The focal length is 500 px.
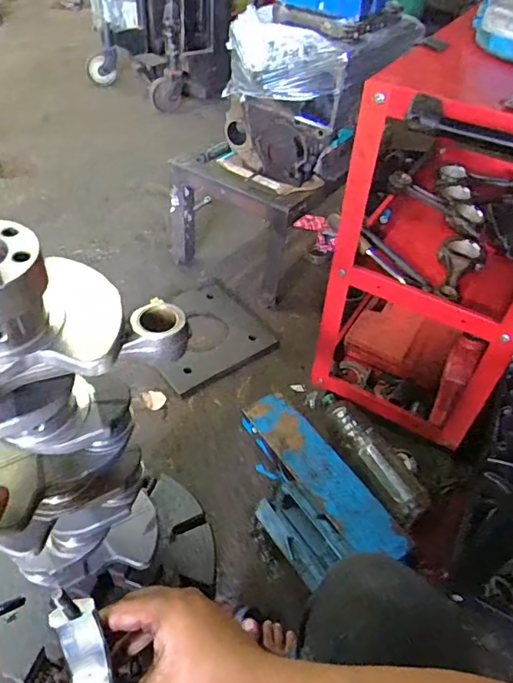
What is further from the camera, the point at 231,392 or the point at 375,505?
the point at 231,392

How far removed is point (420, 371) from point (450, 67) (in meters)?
0.607

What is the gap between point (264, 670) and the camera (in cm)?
33.1

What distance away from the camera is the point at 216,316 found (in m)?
1.357

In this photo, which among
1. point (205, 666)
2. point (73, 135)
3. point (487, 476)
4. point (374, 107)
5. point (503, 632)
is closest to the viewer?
point (205, 666)

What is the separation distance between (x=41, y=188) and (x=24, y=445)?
5.275 ft

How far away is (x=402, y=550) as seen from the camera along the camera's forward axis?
899 millimetres

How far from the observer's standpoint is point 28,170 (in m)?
1.813

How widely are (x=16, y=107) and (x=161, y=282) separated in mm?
1357

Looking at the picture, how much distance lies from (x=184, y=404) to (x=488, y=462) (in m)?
0.661

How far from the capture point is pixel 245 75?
104.0 centimetres

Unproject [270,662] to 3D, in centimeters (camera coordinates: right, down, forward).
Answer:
(1.0, 21.7, 33.7)

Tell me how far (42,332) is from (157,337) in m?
0.080

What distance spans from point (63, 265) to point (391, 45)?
1.028 meters

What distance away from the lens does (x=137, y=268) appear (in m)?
1.484

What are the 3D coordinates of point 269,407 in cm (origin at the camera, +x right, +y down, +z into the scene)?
(2.8, 14.6, 109.3)

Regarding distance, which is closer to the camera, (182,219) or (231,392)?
(231,392)

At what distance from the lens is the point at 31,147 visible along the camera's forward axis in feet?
6.321

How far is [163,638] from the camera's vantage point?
0.340 meters

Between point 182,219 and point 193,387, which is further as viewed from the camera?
point 182,219

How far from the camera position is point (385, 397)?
1.098m

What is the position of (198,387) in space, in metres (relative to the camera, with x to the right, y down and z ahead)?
(-0.138, 0.108, 1.182)

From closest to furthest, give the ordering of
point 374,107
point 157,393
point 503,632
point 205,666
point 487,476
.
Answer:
1. point 205,666
2. point 374,107
3. point 503,632
4. point 487,476
5. point 157,393
